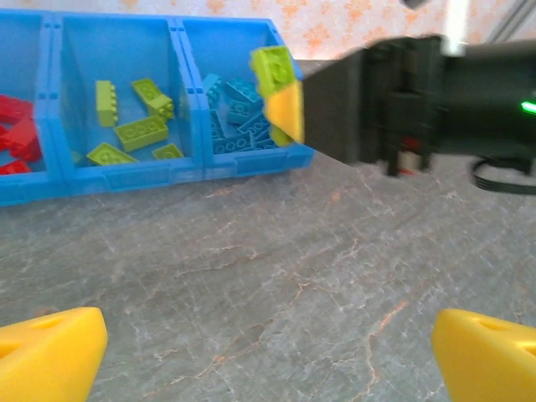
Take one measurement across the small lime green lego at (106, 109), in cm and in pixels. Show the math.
Actual size: about 7.1 cm
Edge pixels: (105, 80), (107, 127)
Apparent size = sqrt((107 - 105)^2 + (127 - 80)^2) = 47 px
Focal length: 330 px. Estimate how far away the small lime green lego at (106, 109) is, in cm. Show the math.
Distance = focal length * actual size / apparent size = 330 * 7.1 / 47 = 49.9 cm
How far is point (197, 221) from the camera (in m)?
0.42
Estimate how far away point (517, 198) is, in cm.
55.9
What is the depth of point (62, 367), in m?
0.08
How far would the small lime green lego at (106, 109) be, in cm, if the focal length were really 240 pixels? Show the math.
Distance = focal length * actual size / apparent size = 240 * 7.1 / 47 = 36.3 cm
